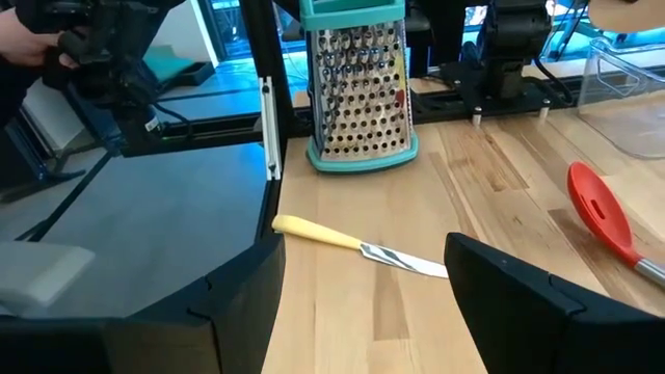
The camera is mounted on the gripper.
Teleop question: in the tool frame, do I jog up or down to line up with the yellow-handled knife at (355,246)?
down
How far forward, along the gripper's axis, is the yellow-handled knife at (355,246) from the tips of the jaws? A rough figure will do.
0.22 metres
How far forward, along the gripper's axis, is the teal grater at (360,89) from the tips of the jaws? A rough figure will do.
0.32 metres
